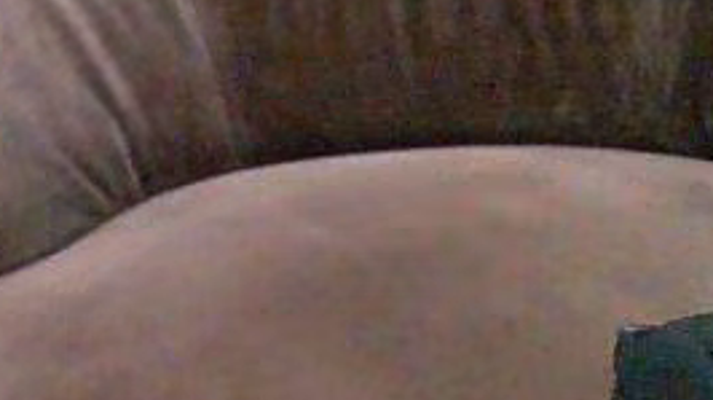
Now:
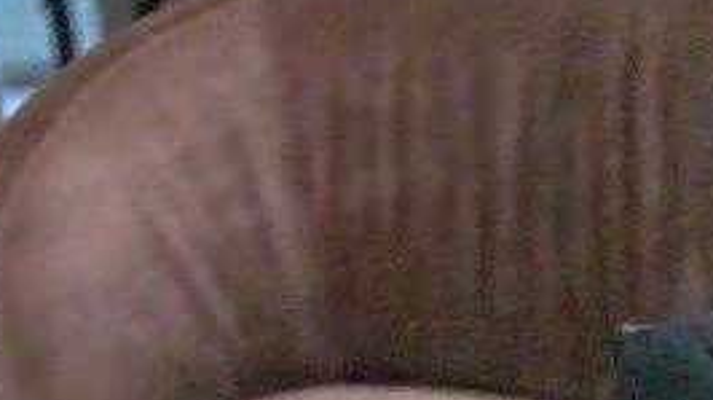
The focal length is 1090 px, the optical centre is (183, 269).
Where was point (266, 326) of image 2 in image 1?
[170, 99]
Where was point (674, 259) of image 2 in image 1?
out of view
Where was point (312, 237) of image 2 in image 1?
out of view
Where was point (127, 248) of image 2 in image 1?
[1, 5]
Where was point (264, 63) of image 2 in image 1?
out of view
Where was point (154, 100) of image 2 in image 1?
out of view
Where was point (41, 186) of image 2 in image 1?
out of view
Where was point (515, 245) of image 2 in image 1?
out of view
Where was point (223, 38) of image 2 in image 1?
out of view
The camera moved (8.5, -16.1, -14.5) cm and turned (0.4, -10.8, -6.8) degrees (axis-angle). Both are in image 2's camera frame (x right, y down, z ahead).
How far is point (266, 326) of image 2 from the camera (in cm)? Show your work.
Same point in image 1: (170, 99)
Lens distortion: small
Corrected for the turn = (170, 99) rotated by (-0.4, 10.8, 6.8) degrees = (397, 116)
Parallax in y = 116 − 326 = -210 px
Pixels from centre = 116 − 269 = -153 px
Depth = (focal length × move down − pixels from centre × move ahead) / parallax = (1090 × (-16.1) − (-153) × (-14.5)) / (-210) = (-17549 − 2218.5) / (-210) = -19767.5 / (-210) = 94.1 cm
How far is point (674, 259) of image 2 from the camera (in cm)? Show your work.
Same point in image 1: out of view, so can't triangulate
Estimated depth ≈ 77.9 cm
